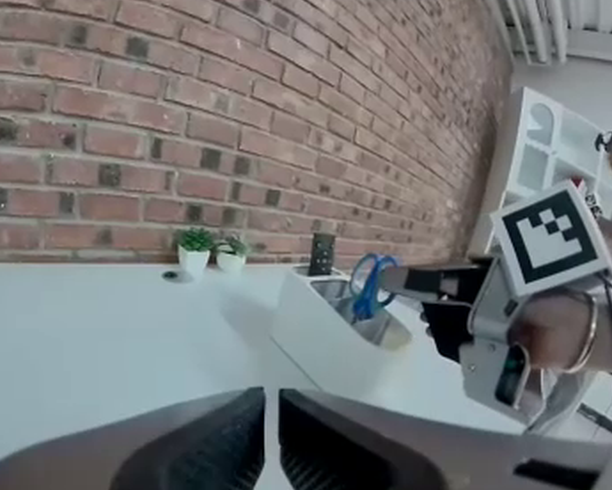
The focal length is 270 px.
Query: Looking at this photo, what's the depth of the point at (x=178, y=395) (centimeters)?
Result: 22.3cm.
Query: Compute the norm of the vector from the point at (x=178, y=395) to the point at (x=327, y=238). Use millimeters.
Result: 270mm.
